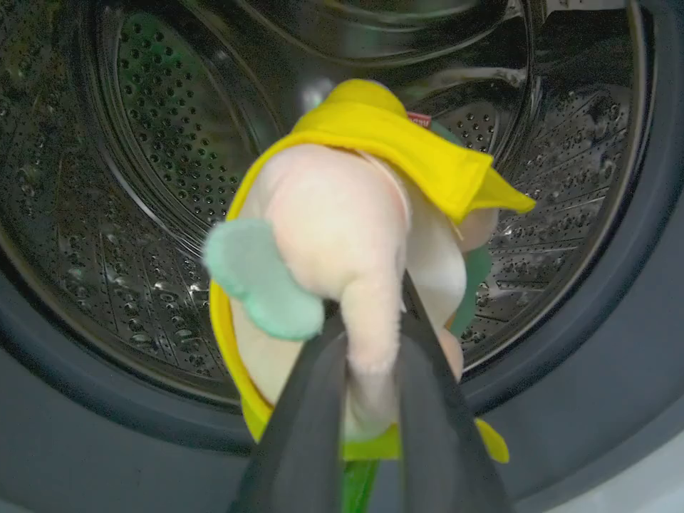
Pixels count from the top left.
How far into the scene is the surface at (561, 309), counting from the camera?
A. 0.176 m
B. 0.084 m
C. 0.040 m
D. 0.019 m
A.

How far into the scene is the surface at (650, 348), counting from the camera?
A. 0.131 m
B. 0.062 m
A.

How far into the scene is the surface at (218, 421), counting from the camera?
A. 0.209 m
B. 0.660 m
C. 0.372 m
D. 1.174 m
A.

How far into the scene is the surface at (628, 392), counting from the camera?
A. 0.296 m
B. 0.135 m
B.

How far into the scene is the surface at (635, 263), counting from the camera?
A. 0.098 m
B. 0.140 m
B.

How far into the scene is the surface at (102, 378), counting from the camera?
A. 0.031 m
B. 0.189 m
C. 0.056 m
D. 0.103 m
B.

